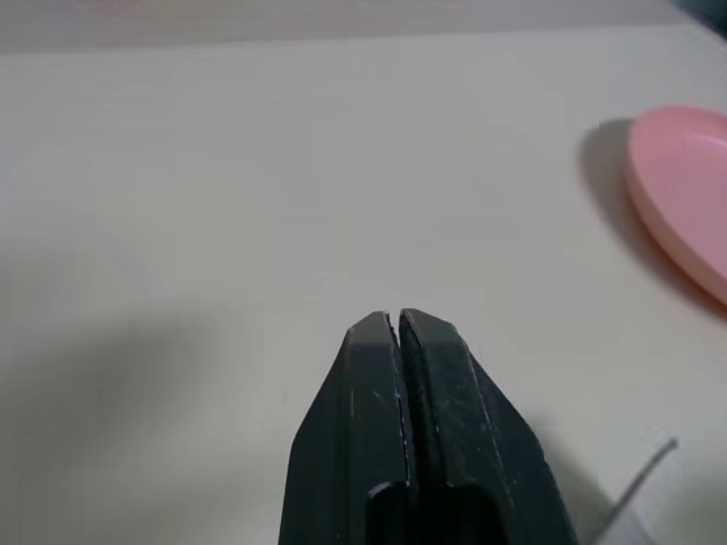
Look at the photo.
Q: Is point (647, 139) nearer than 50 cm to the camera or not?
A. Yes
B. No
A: A. Yes
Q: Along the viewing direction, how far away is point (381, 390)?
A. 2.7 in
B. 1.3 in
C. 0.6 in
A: A. 2.7 in
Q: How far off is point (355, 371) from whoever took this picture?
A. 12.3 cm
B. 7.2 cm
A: B. 7.2 cm
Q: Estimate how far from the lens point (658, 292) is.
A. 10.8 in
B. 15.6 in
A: A. 10.8 in
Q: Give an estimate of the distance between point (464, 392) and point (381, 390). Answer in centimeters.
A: 1.1 cm
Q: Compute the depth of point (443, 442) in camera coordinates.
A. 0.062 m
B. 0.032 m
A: A. 0.062 m
